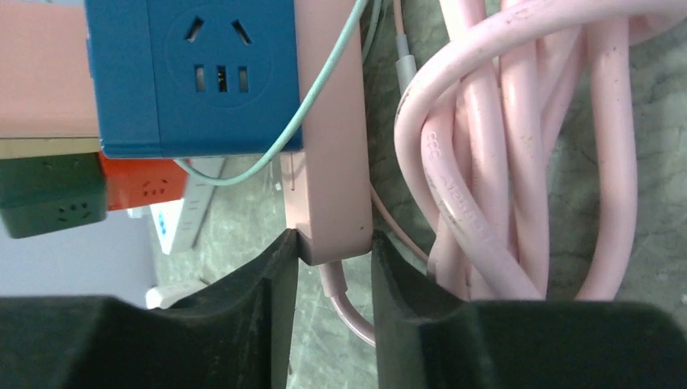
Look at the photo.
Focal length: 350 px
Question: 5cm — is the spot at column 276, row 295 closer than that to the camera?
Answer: No.

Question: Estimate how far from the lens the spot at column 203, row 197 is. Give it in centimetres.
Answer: 33.6cm, roughly.

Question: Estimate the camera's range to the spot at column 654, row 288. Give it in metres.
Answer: The depth is 0.088m.

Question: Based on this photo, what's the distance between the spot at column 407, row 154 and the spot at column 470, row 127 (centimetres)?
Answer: My estimate is 1.7cm.

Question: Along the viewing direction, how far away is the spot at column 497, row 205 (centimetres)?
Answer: 8.1cm.

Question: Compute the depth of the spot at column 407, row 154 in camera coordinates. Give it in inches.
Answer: Around 3.5in.

